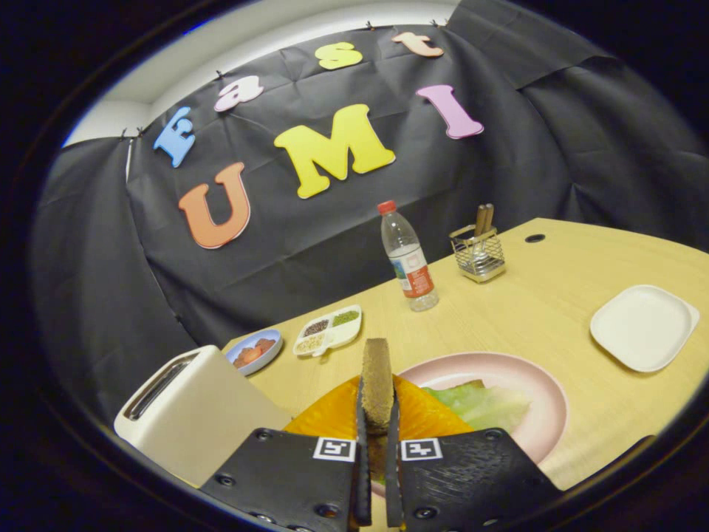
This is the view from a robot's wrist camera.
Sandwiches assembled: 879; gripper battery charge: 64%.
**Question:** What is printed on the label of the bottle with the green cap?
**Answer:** The bottle's cap is red, not green.

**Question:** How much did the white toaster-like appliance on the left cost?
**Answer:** The photo cannot show its price.

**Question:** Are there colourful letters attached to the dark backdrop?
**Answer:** Yes, there are.

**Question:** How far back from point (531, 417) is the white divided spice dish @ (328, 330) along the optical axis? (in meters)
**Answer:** 0.384

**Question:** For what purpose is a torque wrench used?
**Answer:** A torque wrench is used to tighten a fastener to a specified torque.

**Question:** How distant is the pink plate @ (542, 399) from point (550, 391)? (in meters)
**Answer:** 0.011

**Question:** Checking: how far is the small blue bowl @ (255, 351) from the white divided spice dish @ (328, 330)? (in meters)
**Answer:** 0.206

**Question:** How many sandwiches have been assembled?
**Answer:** 879 sandwiches

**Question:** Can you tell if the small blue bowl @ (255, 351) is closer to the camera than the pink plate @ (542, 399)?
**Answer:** no

